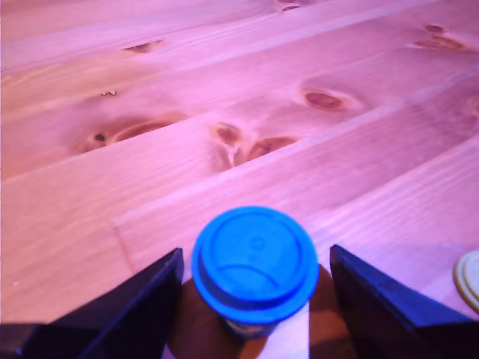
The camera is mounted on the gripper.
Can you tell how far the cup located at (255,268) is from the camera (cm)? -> ~9 centimetres
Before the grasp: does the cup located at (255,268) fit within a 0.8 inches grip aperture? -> No
